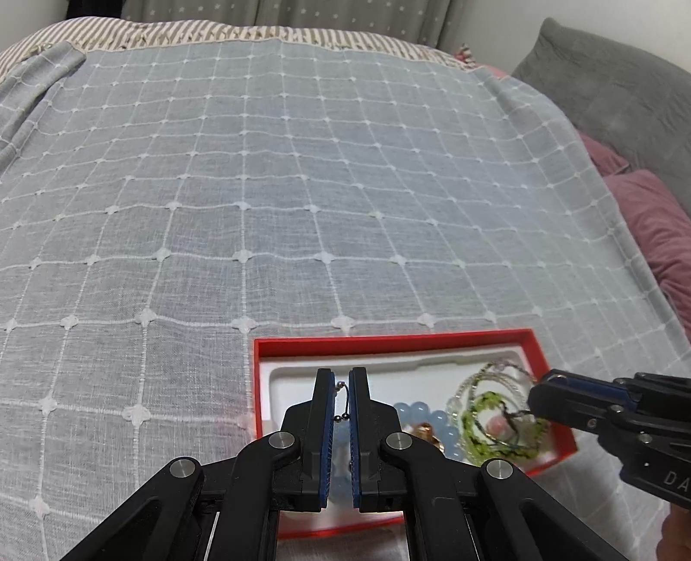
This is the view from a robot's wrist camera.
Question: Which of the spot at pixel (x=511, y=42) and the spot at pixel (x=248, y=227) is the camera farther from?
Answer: spot at pixel (x=511, y=42)

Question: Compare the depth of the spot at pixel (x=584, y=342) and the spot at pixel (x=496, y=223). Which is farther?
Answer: spot at pixel (x=496, y=223)

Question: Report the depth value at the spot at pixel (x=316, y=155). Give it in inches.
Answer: 16.8

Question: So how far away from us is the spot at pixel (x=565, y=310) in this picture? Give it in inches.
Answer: 12.3

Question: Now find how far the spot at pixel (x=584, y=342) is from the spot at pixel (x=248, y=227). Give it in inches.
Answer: 15.0

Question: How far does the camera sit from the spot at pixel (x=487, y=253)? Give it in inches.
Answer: 13.7

